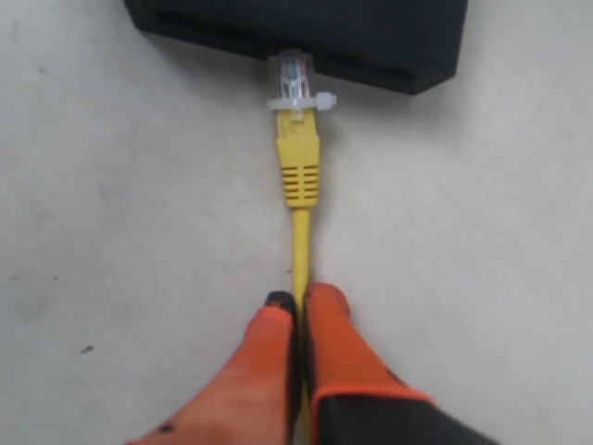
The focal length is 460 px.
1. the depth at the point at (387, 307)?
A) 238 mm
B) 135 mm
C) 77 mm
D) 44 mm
B)
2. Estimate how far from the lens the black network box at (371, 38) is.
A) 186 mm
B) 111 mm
B)
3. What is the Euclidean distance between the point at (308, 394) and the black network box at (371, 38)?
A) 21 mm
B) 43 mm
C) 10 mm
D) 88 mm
D)
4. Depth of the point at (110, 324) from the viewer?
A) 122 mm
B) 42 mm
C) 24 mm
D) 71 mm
A)
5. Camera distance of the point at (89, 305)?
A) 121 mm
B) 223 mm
A)
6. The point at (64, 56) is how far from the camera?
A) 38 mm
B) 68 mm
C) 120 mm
C)
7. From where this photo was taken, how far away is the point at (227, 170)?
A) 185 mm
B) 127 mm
B)
